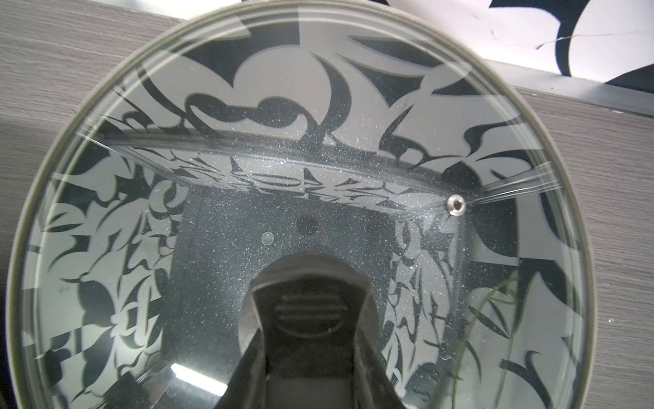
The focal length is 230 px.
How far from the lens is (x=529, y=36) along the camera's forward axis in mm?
212

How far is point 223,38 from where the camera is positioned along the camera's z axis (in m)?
0.091

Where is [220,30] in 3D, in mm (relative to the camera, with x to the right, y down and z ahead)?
(-41, -63, 88)

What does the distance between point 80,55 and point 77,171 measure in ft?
0.706

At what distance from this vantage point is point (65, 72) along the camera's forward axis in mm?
212

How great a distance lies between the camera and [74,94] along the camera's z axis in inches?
8.31

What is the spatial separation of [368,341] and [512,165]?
10.1cm

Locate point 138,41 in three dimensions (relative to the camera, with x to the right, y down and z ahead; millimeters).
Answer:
(-184, -148, 218)

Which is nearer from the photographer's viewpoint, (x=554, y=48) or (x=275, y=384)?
(x=275, y=384)

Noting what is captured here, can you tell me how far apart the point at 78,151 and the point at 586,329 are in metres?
0.218

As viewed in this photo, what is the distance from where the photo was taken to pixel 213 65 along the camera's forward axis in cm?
9.8

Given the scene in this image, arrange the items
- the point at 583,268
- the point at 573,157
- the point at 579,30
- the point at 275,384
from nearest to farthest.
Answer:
the point at 275,384 → the point at 583,268 → the point at 579,30 → the point at 573,157

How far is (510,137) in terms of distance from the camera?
0.343 feet

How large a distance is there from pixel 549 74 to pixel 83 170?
376 mm

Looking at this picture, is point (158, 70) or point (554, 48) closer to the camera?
point (158, 70)

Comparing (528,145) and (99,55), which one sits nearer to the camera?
(528,145)

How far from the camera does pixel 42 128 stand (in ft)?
0.681

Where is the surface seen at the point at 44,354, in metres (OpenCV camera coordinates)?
(-0.119, 0.059, 0.091)

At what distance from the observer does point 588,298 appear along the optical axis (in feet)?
0.320

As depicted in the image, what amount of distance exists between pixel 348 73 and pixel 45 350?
6.75 inches

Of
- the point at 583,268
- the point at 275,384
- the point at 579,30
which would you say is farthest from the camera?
the point at 579,30

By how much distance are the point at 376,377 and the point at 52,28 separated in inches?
14.93

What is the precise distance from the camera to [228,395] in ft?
0.218
